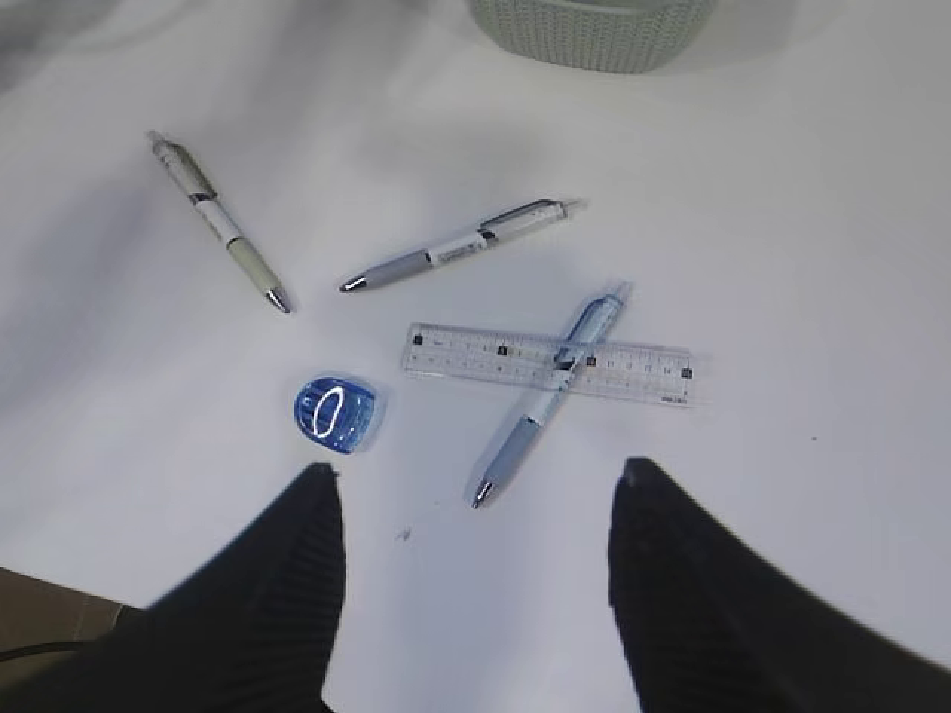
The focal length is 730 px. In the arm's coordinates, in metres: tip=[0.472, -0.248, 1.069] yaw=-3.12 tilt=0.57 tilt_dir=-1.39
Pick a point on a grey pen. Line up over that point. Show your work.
Grey pen: pixel (173, 155)
Going straight down, the gripper lands at: (514, 443)
Error right in the picture ≈ -0.205 m
Error up in the picture ≈ 0.175 m
Picture right, in the arm's axes = (cos(yaw), sin(yaw)) = (cos(-3.12), sin(-3.12)) = (-1.000, -0.022)
Picture up, in the arm's axes = (-sin(yaw), cos(yaw)) = (0.022, -1.000)
Move = error right × picture right + error up × picture up = -0.205 × (-1.000, -0.022) + 0.175 × (0.022, -1.000) = (0.209, -0.170) m
Goal = tip + move = (0.472, -0.248) + (0.209, -0.170) = (0.681, -0.418) m
Length of the move = √(0.209² + (-0.170)²) = 0.269 m
Lined up before moving (within 0.02 m)? 0.269 ≥ 0.02, so no
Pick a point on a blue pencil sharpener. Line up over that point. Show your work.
Blue pencil sharpener: pixel (335, 409)
Going straight down, the gripper lands at: (514, 443)
Error right in the picture ≈ -0.097 m
Error up in the picture ≈ 0.019 m
Picture right, in the arm's axes = (cos(yaw), sin(yaw)) = (cos(-3.12), sin(-3.12)) = (-1.000, -0.022)
Picture up, in the arm's axes = (-sin(yaw), cos(yaw)) = (0.022, -1.000)
Move = error right × picture right + error up × picture up = -0.097 × (-1.000, -0.022) + 0.019 × (0.022, -1.000) = (0.097, -0.017) m
Goal = tip + move = (0.472, -0.248) + (0.097, -0.017) = (0.569, -0.265) m
Length of the move = √(0.097² + (-0.017)²) = 0.098 m
Lined up before moving (within 0.02 m)? 0.098 ≥ 0.02, so no
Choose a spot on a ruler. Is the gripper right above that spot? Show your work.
Ruler: pixel (635, 372)
Going straight down, the gripper lands at: (514, 443)
Error right in the picture ≈ 0.066 m
Error up in the picture ≈ 0.038 m
Picture right, in the arm's axes = (cos(yaw), sin(yaw)) = (cos(-3.12), sin(-3.12)) = (-1.000, -0.022)
Picture up, in the arm's axes = (-sin(yaw), cos(yaw)) = (0.022, -1.000)
Move = error right × picture right + error up × picture up = 0.066 × (-1.000, -0.022) + 0.038 × (0.022, -1.000) = (-0.065, -0.039) m
Goal = tip + move = (0.472, -0.248) + (-0.065, -0.039) = (0.407, -0.287) m
Length of the move = √((-0.065)² + (-0.039)²) = 0.076 m
Lined up (within 0.02 m)? 0.076 ≥ 0.02, so no
